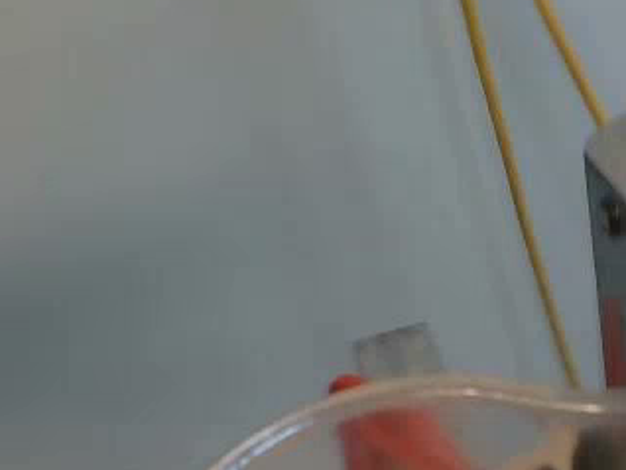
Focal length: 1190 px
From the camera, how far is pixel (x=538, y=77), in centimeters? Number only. 112.6
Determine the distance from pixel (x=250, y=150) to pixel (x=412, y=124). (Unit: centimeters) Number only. 15.3
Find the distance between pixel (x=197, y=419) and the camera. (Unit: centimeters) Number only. 120.4
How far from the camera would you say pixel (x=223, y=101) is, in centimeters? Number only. 107.6
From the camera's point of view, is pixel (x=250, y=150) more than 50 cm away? Yes
